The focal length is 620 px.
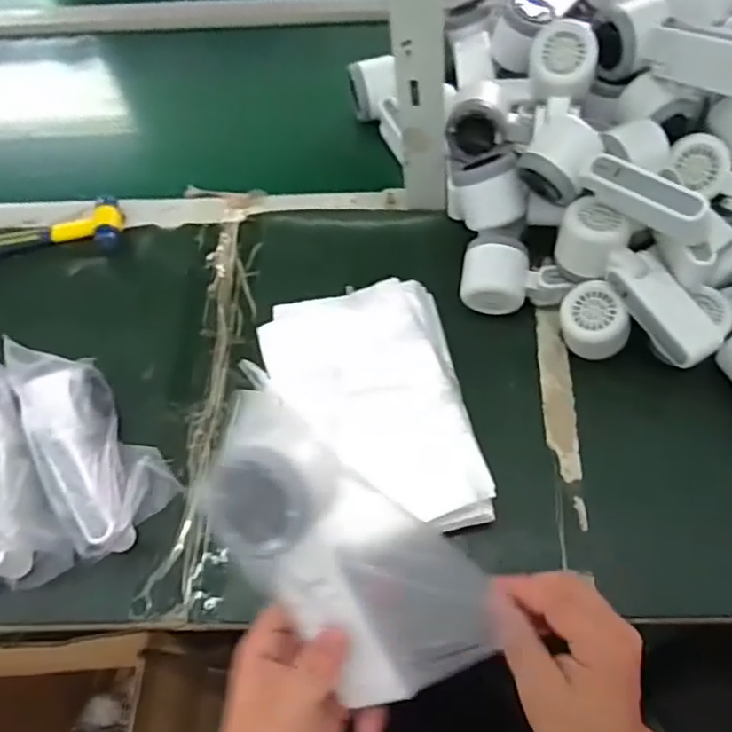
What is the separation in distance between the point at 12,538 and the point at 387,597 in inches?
11.79

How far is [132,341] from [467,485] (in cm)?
36.6

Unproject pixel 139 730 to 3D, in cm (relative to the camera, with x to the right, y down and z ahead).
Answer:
(-19.7, 32.7, 53.7)

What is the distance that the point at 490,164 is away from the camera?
0.559 meters

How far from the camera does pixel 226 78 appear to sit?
4.755 ft

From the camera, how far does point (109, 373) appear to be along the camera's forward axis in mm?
618

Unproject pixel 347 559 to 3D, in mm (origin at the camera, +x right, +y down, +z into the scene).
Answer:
(-8, 106, 323)

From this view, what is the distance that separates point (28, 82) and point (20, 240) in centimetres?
131.3

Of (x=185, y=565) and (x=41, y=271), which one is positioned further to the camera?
(x=41, y=271)

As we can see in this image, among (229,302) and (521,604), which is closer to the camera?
(521,604)

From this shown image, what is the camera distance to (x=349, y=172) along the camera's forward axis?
4.516 feet

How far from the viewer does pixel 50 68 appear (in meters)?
1.749

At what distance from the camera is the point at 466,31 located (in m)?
0.712

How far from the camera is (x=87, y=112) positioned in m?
1.819

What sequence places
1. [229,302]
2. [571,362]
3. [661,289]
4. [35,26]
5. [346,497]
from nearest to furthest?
[346,497], [661,289], [571,362], [229,302], [35,26]

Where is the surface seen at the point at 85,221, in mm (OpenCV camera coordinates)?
(-279, -140, 686)

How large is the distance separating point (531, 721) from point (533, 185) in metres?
0.444

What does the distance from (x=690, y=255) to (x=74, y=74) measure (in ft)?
5.718

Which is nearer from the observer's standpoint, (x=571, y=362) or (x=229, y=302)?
(x=571, y=362)

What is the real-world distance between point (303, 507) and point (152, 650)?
358 mm

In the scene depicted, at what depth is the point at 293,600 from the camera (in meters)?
0.325

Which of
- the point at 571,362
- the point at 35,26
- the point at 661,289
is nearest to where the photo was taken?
the point at 661,289

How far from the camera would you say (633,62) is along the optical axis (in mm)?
555
